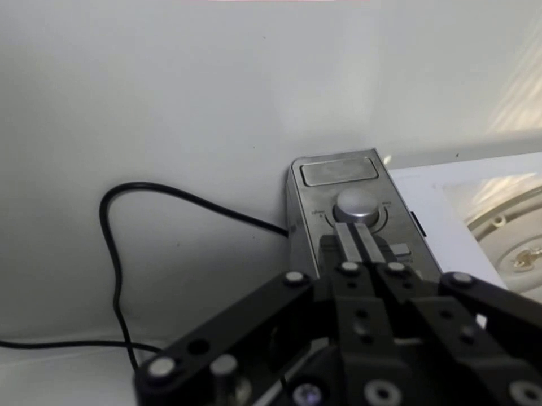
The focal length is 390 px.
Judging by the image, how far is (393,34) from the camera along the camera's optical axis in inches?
11.13

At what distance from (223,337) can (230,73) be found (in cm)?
23.2

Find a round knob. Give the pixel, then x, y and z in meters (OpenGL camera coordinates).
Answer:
(357, 205), at (0.061, -0.002, -0.273)

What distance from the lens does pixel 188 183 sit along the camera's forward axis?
0.354 metres

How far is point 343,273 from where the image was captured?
0.124 meters

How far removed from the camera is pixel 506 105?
341 millimetres

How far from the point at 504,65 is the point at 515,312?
11.04 inches

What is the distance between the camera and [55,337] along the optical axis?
0.504m

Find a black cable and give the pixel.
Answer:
[145,186]

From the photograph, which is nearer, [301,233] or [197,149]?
[301,233]

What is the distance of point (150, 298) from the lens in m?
0.473

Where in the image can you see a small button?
[400,249]

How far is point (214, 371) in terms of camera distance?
0.279 ft

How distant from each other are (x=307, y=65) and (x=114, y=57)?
0.137 meters

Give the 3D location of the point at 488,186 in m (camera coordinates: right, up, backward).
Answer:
(0.198, 0.015, -0.350)

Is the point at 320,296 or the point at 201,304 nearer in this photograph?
the point at 320,296

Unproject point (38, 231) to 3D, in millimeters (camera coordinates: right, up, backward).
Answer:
(-223, -27, -372)

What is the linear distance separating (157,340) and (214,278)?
154 mm

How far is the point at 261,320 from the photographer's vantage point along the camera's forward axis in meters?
0.101

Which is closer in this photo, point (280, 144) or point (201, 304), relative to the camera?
point (280, 144)
